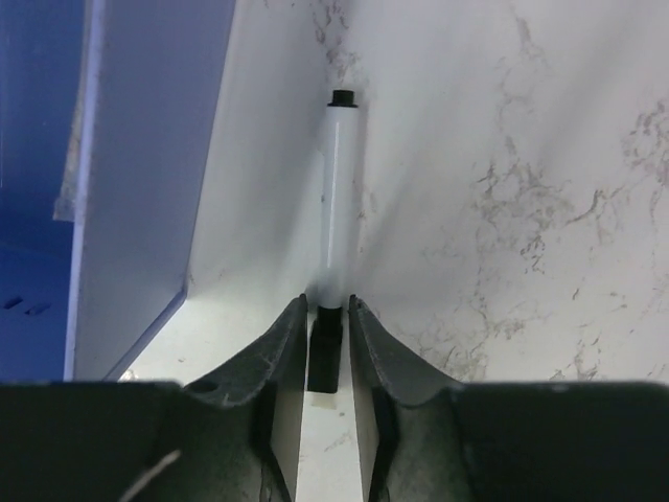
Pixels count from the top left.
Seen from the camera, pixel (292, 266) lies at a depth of 5.9 inches.
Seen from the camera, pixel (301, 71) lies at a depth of 5.1 inches.
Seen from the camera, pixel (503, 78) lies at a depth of 4.9 inches.
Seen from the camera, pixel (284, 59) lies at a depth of 5.0 inches.
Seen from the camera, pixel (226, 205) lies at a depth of 5.7 inches.
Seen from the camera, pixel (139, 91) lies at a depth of 3.1 inches.
